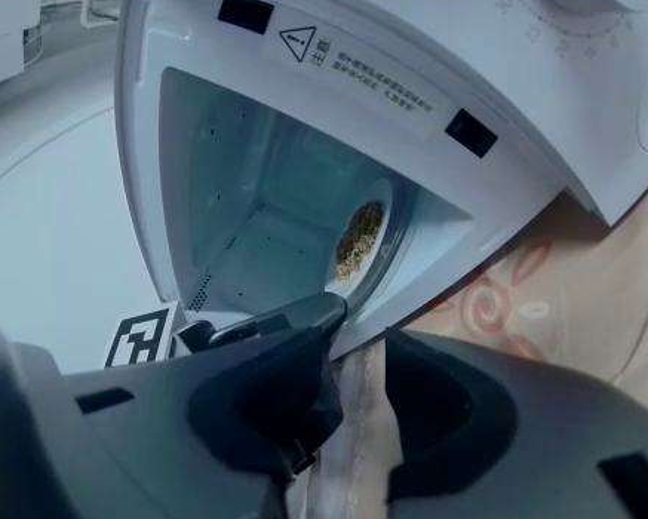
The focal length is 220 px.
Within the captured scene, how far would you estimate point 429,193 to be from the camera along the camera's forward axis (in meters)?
0.148

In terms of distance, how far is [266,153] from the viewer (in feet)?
1.131

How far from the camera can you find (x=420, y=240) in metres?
0.147

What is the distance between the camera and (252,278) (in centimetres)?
35.0

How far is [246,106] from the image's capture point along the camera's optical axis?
214 mm

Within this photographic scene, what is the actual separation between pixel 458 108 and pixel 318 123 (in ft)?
0.189

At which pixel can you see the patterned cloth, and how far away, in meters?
[546, 291], 0.087 meters

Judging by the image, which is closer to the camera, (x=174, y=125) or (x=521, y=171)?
(x=521, y=171)

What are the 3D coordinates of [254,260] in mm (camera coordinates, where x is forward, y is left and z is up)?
(371, 116, -3)

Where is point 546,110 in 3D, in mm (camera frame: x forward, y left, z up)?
(34, -59, 37)

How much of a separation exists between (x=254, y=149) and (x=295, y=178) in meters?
0.106

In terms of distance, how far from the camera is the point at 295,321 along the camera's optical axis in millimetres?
167

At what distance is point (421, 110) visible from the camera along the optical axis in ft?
0.225

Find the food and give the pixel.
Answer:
(362, 235)

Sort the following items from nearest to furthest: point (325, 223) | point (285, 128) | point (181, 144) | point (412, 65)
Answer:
point (412, 65)
point (181, 144)
point (285, 128)
point (325, 223)

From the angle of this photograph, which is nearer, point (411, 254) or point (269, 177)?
point (411, 254)

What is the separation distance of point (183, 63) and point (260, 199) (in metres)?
0.362

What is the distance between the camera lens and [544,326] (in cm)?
8.2

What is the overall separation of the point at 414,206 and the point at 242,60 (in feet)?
0.494
